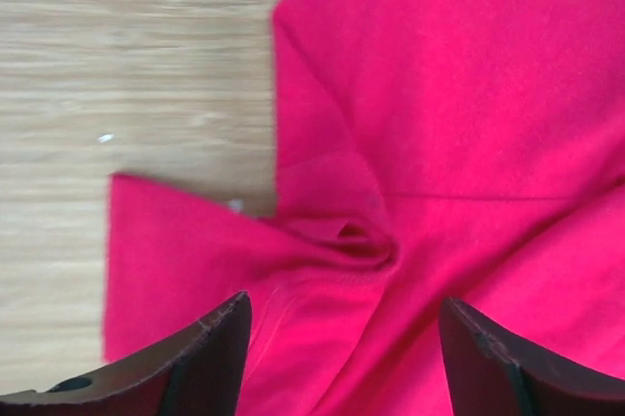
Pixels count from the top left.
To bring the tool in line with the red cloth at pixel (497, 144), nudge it right.
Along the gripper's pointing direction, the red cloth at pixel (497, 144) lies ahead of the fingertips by 88 mm.
